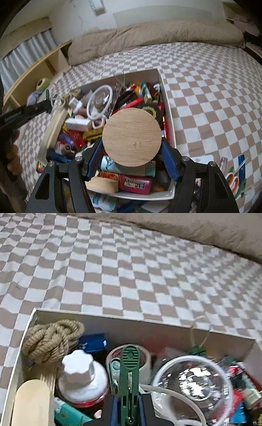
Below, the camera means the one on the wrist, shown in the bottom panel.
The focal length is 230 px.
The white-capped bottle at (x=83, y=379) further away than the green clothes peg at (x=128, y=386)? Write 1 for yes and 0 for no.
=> 1
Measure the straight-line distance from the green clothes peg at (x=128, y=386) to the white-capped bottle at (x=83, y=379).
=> distance from the green clothes peg at (x=128, y=386) to the white-capped bottle at (x=83, y=379) is roughly 9.2 cm
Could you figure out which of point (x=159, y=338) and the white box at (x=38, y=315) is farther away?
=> Of point (x=159, y=338) and the white box at (x=38, y=315), the camera is farther from point (x=159, y=338).
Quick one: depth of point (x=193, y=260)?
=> Point (x=193, y=260) has a depth from the camera of 72.6 cm.
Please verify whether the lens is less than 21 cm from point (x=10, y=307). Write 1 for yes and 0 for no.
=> 0
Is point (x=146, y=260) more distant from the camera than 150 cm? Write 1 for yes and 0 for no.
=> 0
